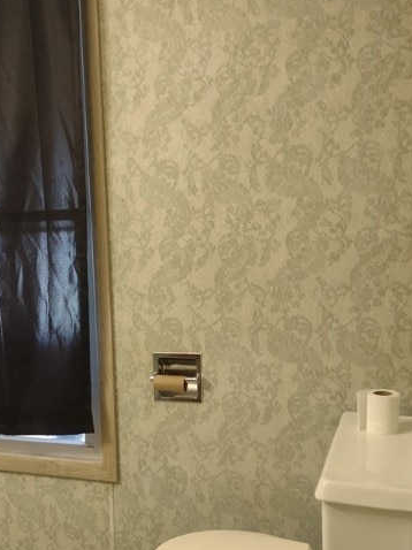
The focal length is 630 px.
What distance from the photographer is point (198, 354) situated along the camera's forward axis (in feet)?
6.91

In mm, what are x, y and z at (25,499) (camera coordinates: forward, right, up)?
(2283, -680, -851)

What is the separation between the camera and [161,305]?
2.13 metres

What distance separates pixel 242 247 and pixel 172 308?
12.3 inches

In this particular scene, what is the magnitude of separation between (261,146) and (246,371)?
72 cm

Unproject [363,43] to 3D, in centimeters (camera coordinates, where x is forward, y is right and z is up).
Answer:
(194, 46, 68)

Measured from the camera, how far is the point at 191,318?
210cm

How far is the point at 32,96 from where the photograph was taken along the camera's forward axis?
2.13 m

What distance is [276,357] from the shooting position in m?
2.04

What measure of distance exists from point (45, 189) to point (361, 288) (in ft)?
3.56

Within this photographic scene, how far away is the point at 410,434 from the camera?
5.74 feet

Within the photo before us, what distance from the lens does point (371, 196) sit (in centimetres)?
196

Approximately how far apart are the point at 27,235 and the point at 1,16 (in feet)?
2.41

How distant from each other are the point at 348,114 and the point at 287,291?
0.56 metres

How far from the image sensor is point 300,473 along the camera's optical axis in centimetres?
203

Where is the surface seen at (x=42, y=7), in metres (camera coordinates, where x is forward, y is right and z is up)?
(2.12, -0.54, 0.88)

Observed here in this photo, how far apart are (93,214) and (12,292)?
40 cm

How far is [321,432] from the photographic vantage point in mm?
2016
